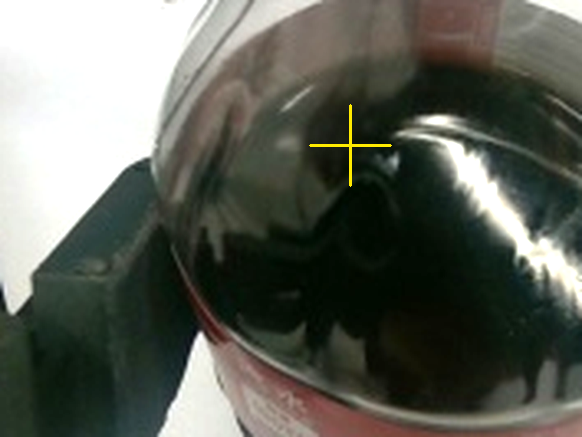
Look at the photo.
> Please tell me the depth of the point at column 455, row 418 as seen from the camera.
2.9 inches
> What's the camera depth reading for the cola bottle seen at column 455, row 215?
2.7 inches
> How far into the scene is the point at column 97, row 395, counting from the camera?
3.1 inches
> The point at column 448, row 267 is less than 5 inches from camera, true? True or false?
true
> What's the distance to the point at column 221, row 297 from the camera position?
3.1 inches
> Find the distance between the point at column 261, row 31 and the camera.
2.9 inches
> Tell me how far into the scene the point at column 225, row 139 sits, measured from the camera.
3.0 inches
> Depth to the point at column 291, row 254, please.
2.9 inches
